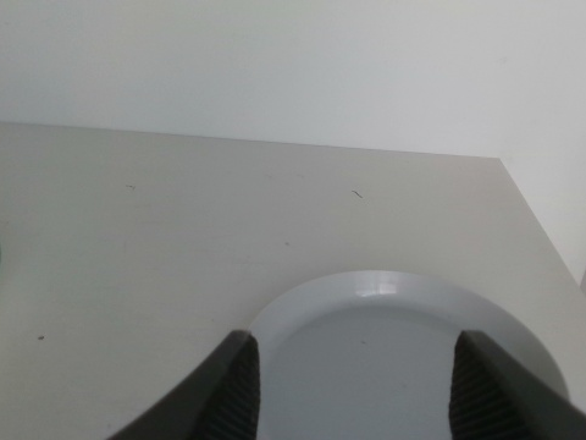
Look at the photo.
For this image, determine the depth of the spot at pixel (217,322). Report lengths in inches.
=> 14.7 inches
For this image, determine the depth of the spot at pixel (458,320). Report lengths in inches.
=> 14.5 inches
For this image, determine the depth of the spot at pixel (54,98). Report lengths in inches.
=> 25.9 inches
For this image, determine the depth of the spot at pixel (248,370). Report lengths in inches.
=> 4.0 inches
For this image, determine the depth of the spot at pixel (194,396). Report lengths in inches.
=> 3.4 inches
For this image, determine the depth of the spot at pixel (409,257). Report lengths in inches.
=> 17.8 inches
